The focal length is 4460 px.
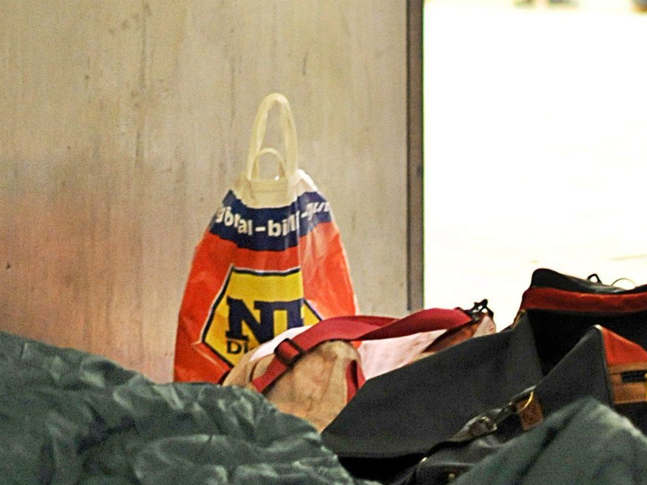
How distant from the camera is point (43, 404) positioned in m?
5.63

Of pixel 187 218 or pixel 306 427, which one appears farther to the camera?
pixel 187 218

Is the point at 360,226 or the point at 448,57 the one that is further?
the point at 448,57

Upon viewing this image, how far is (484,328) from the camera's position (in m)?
7.42

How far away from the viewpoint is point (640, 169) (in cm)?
1540

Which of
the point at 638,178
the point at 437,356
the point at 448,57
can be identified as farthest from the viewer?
the point at 448,57

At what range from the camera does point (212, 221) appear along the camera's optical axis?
8274 millimetres

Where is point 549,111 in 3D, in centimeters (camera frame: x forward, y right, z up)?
(1832, 93, 54)

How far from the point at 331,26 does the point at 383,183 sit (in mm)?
416

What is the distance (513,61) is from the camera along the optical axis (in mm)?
21567

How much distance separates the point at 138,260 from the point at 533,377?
1849 millimetres

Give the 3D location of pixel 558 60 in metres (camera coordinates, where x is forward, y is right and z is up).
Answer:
(21.48, 1.13, 0.88)

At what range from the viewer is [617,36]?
23580 mm

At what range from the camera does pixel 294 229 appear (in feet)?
26.6

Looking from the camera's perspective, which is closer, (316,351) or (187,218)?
(316,351)

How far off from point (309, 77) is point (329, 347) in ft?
5.94

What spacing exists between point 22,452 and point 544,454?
983 millimetres

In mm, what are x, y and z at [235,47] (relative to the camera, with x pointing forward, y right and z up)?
(8790, -174, 384)

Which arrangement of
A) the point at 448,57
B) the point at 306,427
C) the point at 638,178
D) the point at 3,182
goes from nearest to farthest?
the point at 306,427 → the point at 3,182 → the point at 638,178 → the point at 448,57

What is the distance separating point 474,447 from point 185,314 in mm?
1977

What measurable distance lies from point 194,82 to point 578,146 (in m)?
7.89

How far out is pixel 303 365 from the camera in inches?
287

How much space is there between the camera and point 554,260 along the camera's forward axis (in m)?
11.9
